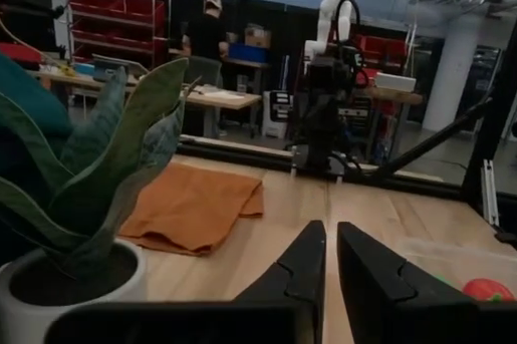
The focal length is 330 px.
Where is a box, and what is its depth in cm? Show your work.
Position in the image: (256, 35)
Opposite edges: (245, 35), (270, 39)
Apparent size = sqrt((270 - 245)^2 + (39 - 35)^2) = 25 px
Real size ≈ 32.6 cm
Distance = focal length * real size / apparent size = 330 * 32.6 / 25 = 430.3 cm
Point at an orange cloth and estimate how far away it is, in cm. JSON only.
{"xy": [194, 201], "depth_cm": 52.6}
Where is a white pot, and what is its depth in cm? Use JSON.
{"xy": [26, 319], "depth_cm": 20.4}
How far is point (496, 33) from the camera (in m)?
4.844
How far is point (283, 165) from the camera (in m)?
0.769
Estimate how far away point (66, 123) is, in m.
0.237
